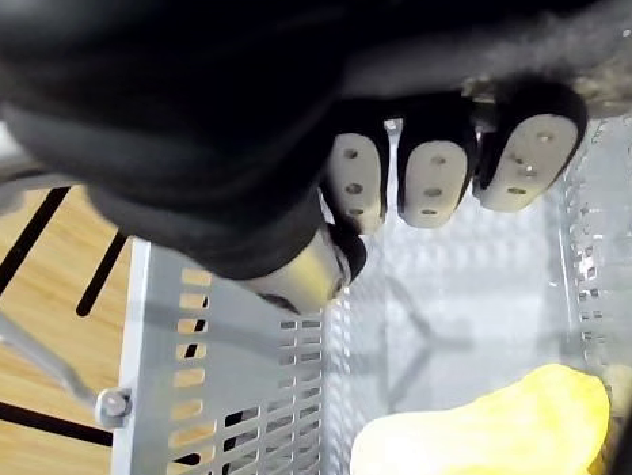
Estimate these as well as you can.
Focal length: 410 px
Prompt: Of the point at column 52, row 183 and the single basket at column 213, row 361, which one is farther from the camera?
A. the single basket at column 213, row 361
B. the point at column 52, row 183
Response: A

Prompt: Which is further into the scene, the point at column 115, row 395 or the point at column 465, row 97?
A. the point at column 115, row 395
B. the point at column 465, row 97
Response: A

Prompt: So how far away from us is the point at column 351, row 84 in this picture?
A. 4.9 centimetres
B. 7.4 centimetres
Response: B

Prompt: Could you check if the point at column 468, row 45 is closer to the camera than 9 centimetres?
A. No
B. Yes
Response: B

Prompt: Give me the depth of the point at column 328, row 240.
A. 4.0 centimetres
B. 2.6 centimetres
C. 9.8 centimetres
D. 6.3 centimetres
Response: C

